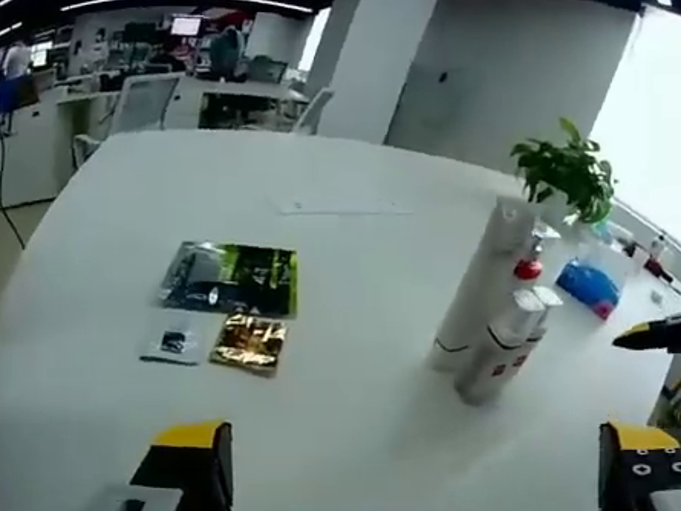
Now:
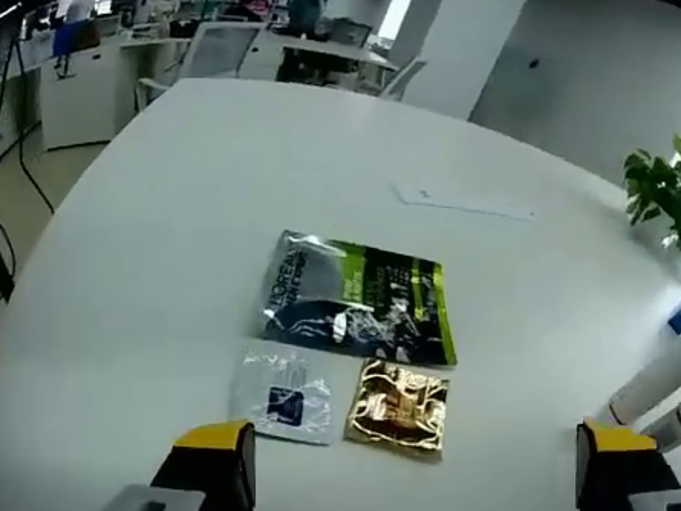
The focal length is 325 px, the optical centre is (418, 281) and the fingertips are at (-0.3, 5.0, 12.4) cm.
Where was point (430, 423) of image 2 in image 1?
[271, 350]
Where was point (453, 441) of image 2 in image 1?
[291, 361]
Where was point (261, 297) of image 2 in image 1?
[163, 283]
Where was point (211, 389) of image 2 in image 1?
[128, 339]
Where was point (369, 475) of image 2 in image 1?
[224, 382]
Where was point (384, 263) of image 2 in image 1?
[252, 255]
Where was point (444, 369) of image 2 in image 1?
[286, 318]
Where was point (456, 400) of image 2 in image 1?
[295, 337]
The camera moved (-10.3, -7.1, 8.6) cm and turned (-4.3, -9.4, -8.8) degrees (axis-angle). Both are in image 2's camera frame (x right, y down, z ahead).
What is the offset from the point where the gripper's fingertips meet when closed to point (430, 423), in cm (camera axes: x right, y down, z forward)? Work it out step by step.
In image 1: (271, 350)
Lens distortion: noticeable, but triangulation still works here
Without the rotation = (271, 350) rotated by (4.3, 9.4, 8.8) degrees = (326, 304)
Shift in y = 304 − 423 = -119 px
Pixels from centre = 304 − 281 = 23 px
Depth = (focal length × move down − pixels from centre × move ahead) / shift = (325 × (-7.1) − 23 × 8.6) / (-119) = (-2307.5 − 197.8) / (-119) = -2505.3 / (-119) = 21.1 cm
Right of the camera ≈ 0.9 cm
Down from the camera ≈ 9.9 cm
Offset = (right, down, depth) − fingertips = (0.9, 9.9, 21.1) − (-0.3, 5.0, 12.4) = (1.2, 4.9, 8.7) cm
Would the fingertips close on that exact spot? no
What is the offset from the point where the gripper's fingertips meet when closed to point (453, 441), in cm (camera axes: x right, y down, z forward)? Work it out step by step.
In image 1: (291, 361)
Lens distortion: noticeable, but triangulation still works here
Without the rotation = (291, 361) rotated by (4.3, 9.4, 8.8) degrees = (342, 317)
Shift in y = 317 − 441 = -124 px
Pixels from centre = 317 − 281 = 36 px
Depth = (focal length × move down − pixels from centre × move ahead) / shift = (325 × (-7.1) − 36 × 8.6) / (-124) = (-2307.5 − 309.6) / (-124) = -2617.1 / (-124) = 21.1 cm
Right of the camera ≈ 2.6 cm
Down from the camera ≈ 11.5 cm
Offset = (right, down, depth) − fingertips = (2.6, 11.5, 21.1) − (-0.3, 5.0, 12.4) = (2.9, 6.5, 8.7) cm
Would the fingertips close on that exact spot? no
